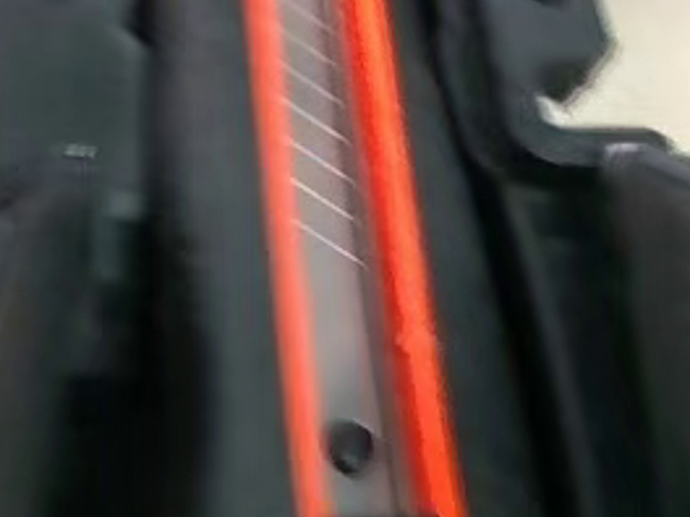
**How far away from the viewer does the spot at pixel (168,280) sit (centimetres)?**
The spot at pixel (168,280) sits about 10.6 centimetres away.

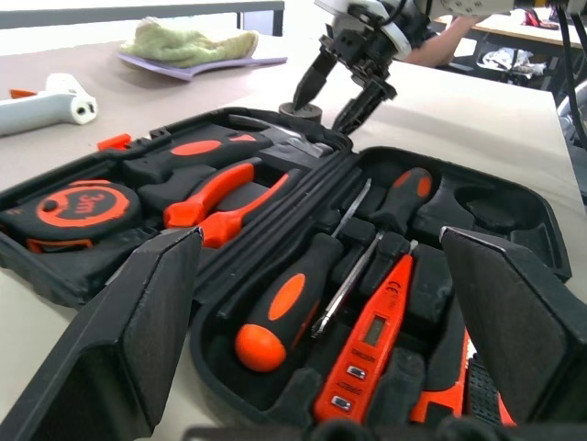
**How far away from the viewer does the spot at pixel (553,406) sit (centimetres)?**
The spot at pixel (553,406) sits about 6.2 centimetres away.

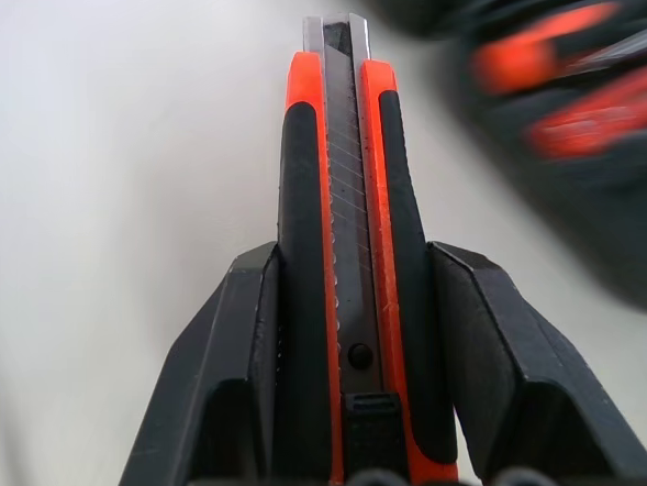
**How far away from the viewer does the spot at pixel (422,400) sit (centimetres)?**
The spot at pixel (422,400) sits about 7.5 centimetres away.

